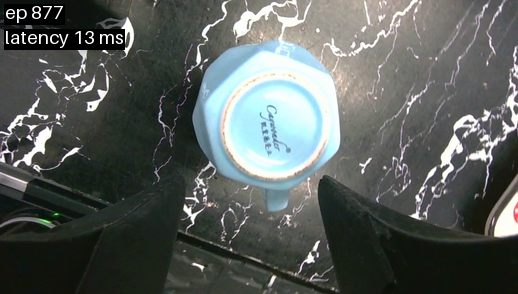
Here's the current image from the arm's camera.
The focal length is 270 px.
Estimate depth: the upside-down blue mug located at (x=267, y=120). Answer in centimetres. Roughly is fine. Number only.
11
